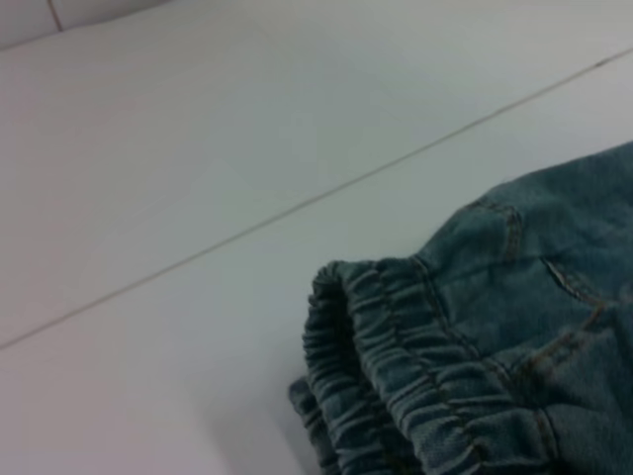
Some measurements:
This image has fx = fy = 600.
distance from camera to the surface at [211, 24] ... 725 millimetres
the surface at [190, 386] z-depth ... 325 millimetres
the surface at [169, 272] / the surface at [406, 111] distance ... 234 millimetres
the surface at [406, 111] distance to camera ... 493 millimetres
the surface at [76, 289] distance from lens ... 388 millimetres
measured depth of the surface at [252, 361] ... 331 millimetres
